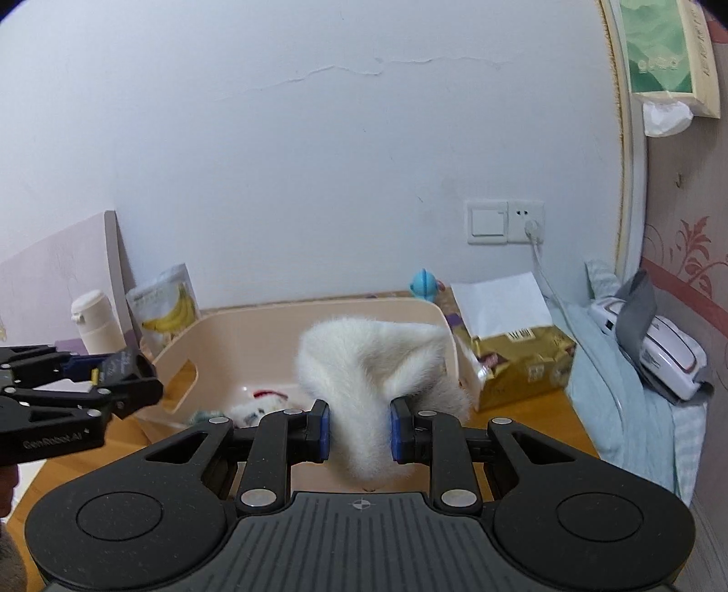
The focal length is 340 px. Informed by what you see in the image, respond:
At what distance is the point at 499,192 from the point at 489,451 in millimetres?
632

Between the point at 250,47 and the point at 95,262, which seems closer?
the point at 250,47

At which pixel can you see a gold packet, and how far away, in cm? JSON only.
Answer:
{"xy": [523, 364], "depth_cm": 33.8}

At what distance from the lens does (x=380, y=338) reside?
13.0cm

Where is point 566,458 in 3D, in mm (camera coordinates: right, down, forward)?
(50, 34, 67)

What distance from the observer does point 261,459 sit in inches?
2.77

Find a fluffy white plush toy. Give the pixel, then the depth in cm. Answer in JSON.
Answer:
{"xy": [373, 364], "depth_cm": 12.7}

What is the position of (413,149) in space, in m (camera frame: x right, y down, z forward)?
(0.097, -0.316, 0.568)

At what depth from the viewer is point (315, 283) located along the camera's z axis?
0.701 metres

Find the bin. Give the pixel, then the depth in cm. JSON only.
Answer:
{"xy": [437, 314], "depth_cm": 34.5}

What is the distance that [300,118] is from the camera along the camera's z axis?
1.789 feet

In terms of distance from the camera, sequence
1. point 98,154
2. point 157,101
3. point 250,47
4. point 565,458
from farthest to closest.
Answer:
point 98,154 > point 157,101 > point 250,47 > point 565,458

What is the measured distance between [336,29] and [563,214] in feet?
1.925

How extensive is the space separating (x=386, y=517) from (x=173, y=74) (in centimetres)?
79.9

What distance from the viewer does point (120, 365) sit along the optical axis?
0.180 metres

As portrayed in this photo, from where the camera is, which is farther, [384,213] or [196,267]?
[196,267]

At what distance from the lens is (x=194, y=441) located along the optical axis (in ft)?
0.260

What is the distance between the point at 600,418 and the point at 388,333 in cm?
37.5

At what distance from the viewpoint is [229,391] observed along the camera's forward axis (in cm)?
43.1

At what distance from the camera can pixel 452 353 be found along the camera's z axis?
25.8 centimetres
